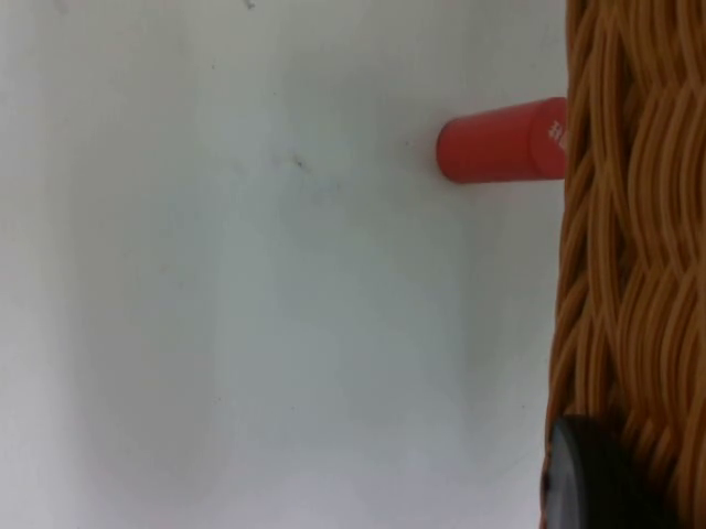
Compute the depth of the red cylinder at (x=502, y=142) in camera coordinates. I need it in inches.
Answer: About 9.8 inches from the camera.
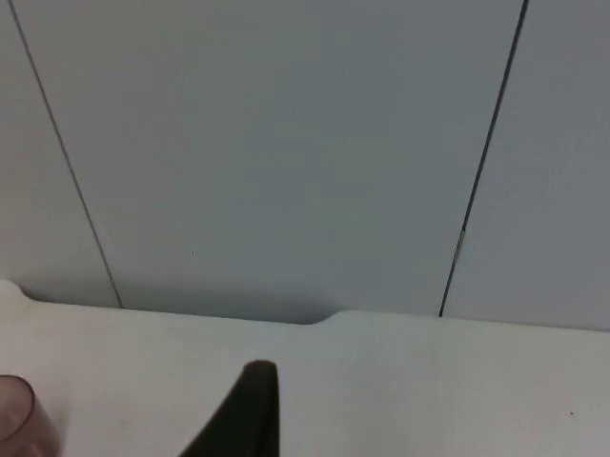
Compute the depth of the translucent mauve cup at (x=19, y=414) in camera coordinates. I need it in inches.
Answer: About 21.2 inches from the camera.
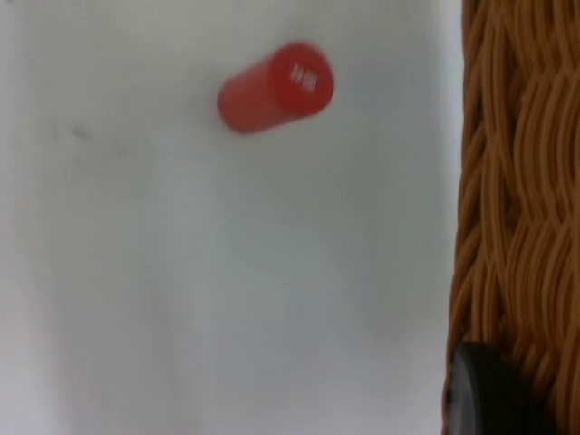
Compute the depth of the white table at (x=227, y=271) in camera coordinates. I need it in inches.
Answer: About 10.2 inches from the camera.
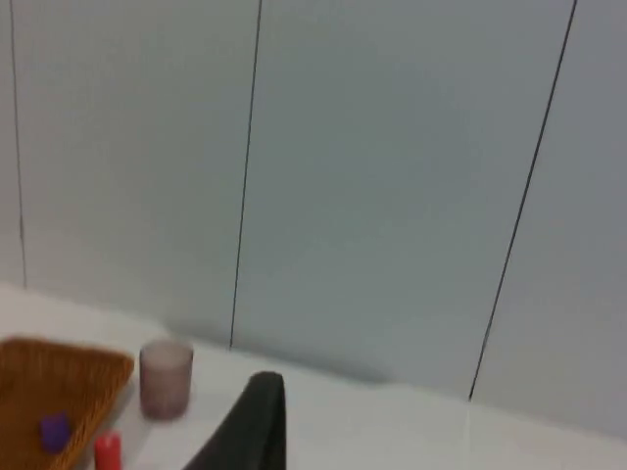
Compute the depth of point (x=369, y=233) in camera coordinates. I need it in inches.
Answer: About 34.9 inches from the camera.
